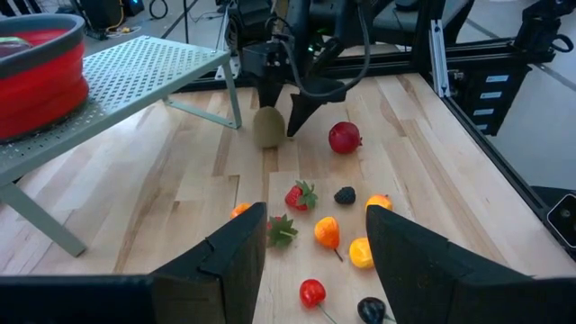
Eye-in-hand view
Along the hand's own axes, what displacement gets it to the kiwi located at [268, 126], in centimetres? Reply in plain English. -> The fingertips will meet the kiwi located at [268, 126] after a gripper-frame move of 4.6 centimeters to the left, 4.5 centimeters down and 35.8 centimeters forward.
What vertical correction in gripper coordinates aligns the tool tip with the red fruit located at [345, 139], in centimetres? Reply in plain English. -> The gripper's vertical error to the red fruit located at [345, 139], expressed in its own frame, is 5.4 centimeters down.
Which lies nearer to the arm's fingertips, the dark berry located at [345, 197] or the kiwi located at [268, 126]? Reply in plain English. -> The dark berry is nearest.
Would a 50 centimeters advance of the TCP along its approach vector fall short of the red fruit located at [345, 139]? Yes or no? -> no
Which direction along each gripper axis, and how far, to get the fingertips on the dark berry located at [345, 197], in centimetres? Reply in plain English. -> It's 5.7 centimeters to the right, 10.7 centimeters down and 23.2 centimeters forward.
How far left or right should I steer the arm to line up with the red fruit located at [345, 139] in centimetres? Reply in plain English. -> About 6.8 centimeters to the right.
